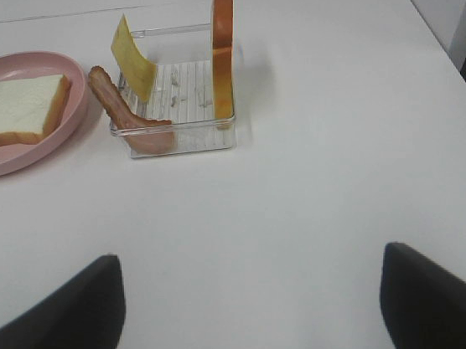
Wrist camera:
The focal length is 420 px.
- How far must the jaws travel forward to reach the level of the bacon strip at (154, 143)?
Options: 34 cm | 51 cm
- 34 cm
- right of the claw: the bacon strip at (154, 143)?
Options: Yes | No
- No
